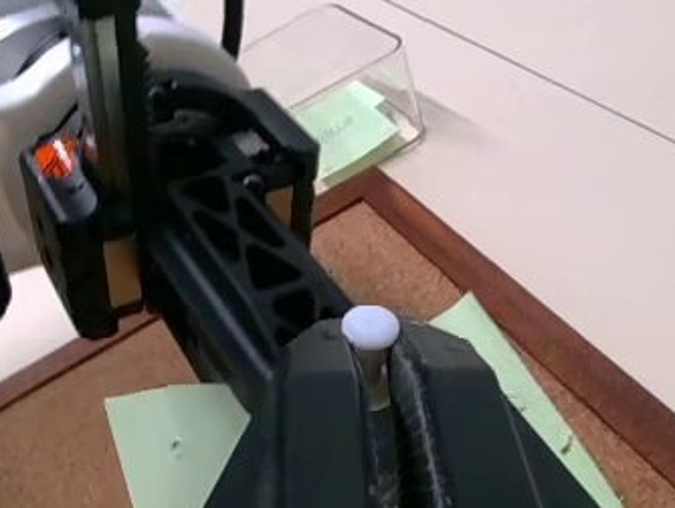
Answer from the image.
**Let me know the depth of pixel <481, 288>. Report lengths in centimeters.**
30.9

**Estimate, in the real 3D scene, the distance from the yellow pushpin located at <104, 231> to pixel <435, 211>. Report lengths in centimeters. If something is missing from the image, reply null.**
null

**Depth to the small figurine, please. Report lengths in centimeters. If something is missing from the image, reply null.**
null

